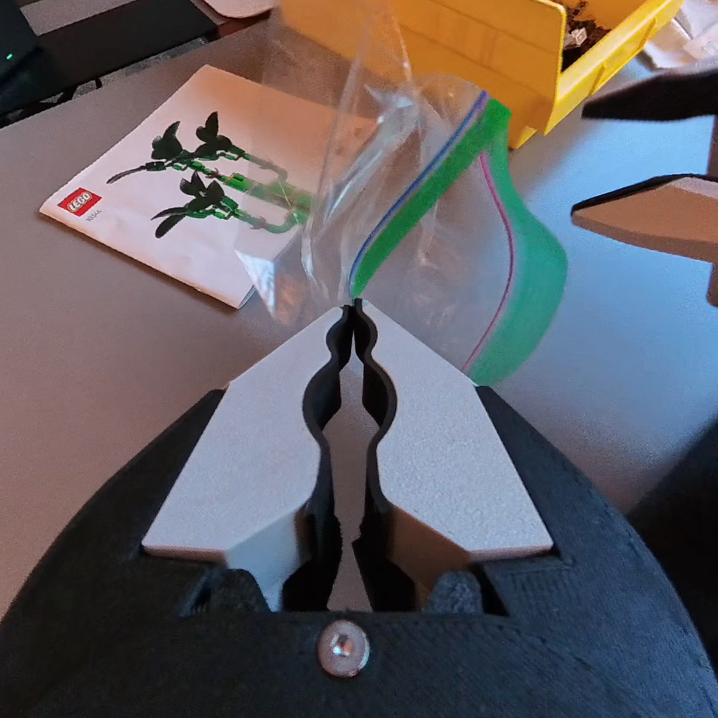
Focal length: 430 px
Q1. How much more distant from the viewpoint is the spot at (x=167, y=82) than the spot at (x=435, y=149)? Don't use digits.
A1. Two hundred twenty-eight millimetres.

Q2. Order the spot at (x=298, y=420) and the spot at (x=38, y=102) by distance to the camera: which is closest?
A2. The spot at (x=298, y=420).

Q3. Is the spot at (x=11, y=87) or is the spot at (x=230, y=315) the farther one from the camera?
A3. The spot at (x=11, y=87).

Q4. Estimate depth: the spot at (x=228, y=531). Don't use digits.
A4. Sixty-eight millimetres.

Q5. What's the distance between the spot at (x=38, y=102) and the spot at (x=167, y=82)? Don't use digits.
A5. One hundred fifteen millimetres.

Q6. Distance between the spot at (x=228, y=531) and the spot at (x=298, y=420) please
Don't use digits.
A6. Twenty-six millimetres.

